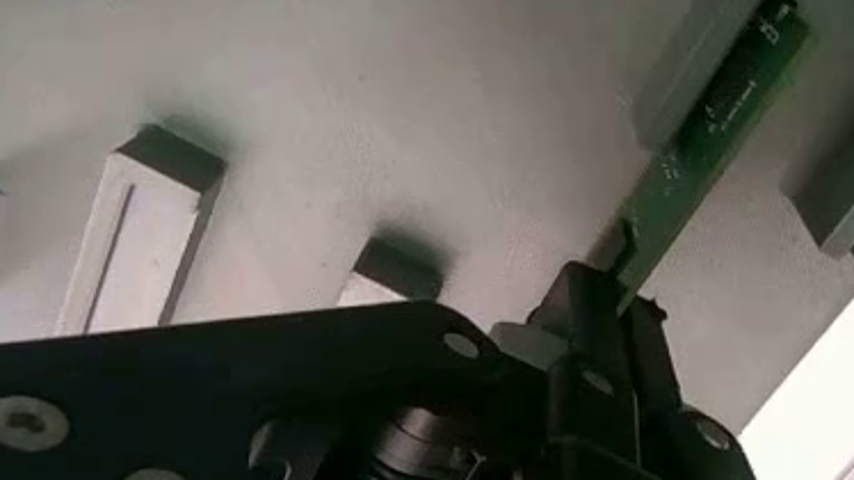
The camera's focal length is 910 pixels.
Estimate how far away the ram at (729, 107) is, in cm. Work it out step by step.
True size ≈ 5.3 cm
Edges: (617, 276), (798, 4)
Size in the image = sqrt((798 - 617)^2 + (276 - 4)^2) = 327 px
Depth = focal length * true size / size in the image = 910 * 5.3 / 327 = 14.7 cm
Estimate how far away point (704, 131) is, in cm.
15.2
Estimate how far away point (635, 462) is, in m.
0.114
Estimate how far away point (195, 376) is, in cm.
8.9
